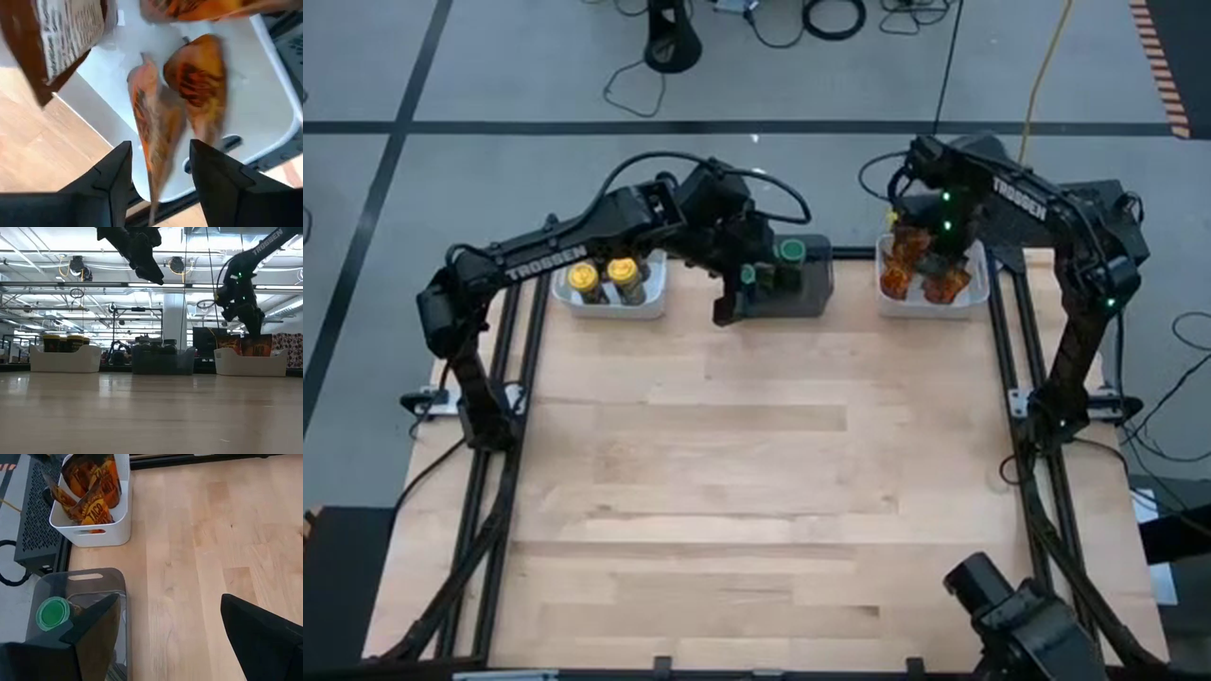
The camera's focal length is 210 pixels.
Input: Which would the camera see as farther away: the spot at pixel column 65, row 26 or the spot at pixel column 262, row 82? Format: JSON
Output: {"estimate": "spot at pixel column 262, row 82"}
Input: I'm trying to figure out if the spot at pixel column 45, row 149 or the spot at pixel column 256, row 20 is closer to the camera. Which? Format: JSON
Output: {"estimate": "spot at pixel column 256, row 20"}
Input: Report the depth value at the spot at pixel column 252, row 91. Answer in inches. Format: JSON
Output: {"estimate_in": 7.0}
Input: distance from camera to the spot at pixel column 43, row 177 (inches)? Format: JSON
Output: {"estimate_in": 10.3}
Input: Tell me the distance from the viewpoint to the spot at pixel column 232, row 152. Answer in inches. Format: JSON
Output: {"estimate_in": 6.8}
